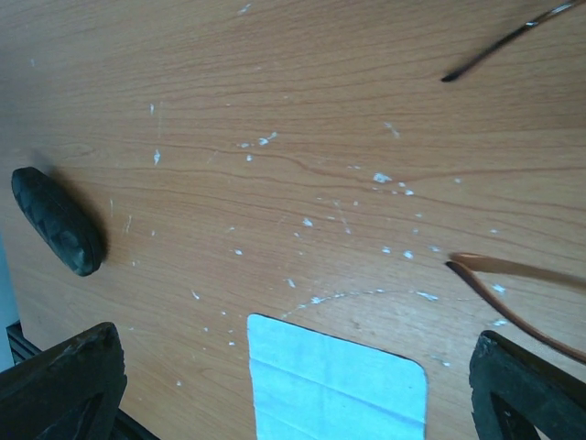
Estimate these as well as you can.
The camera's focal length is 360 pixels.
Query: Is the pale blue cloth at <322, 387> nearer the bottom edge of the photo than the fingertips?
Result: yes
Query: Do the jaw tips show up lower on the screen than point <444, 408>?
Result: no
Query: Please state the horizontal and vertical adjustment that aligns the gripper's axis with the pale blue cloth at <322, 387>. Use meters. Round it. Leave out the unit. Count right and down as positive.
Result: (+0.02, +0.15)
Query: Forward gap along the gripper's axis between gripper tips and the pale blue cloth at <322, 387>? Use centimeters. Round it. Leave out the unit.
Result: 10
